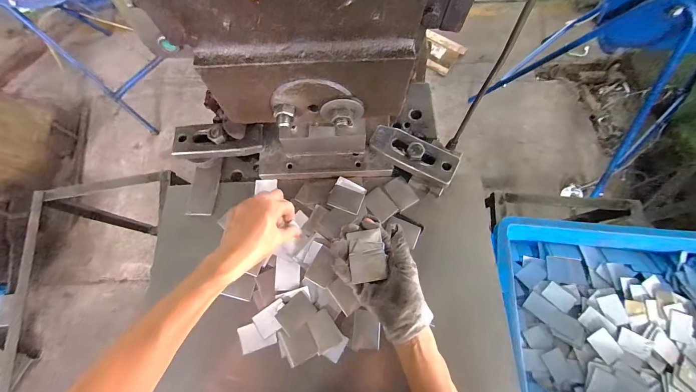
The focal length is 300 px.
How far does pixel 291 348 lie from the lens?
39.5cm

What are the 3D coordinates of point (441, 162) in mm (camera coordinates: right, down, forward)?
(137, -49, 442)

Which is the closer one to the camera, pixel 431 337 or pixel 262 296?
pixel 431 337

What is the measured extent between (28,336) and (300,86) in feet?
5.176

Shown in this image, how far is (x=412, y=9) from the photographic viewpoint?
19.7 centimetres

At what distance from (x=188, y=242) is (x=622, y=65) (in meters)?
2.030

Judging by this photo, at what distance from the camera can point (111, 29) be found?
1.611 metres

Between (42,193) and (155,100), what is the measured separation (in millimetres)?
968

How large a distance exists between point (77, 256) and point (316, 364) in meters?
1.370

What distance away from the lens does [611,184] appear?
137.0 centimetres

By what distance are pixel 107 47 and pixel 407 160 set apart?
198.4cm

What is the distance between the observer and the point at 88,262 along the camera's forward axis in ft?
4.011

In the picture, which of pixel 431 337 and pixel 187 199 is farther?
pixel 187 199

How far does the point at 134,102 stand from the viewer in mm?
1520

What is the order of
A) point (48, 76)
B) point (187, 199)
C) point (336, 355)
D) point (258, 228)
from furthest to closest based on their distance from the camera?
point (48, 76) > point (187, 199) > point (336, 355) > point (258, 228)

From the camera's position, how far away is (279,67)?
0.229 m

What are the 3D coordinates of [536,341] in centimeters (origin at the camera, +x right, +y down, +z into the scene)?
(32.6, 25.2, 52.3)

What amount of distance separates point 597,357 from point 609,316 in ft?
0.236

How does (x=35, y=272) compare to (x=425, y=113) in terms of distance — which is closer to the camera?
(x=425, y=113)

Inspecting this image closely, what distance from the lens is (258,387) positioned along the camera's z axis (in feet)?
1.310

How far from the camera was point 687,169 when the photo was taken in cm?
111.2

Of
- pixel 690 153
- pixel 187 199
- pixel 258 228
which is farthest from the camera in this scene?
pixel 690 153

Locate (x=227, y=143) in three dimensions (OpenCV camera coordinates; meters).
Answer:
(-0.183, -0.080, 0.458)
